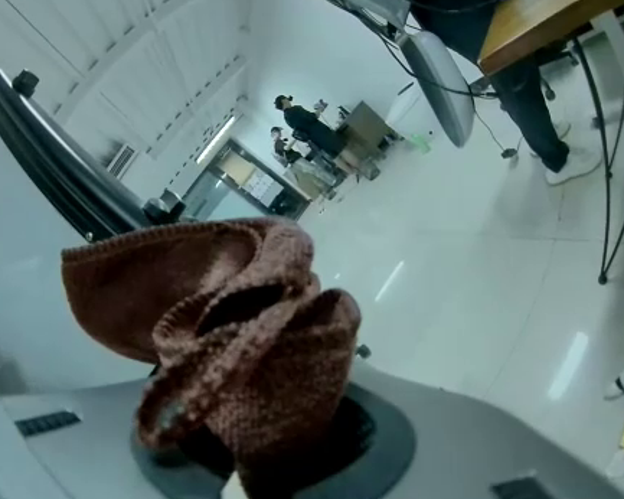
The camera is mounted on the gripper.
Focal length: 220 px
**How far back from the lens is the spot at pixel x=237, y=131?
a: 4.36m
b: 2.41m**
a

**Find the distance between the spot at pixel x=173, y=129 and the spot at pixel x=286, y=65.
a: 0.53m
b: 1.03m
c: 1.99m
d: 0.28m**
c

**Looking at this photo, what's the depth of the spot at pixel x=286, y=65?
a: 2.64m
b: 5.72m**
a

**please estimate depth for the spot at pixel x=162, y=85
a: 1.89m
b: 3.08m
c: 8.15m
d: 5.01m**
a

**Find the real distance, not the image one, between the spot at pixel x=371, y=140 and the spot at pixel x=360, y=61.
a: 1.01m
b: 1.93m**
a

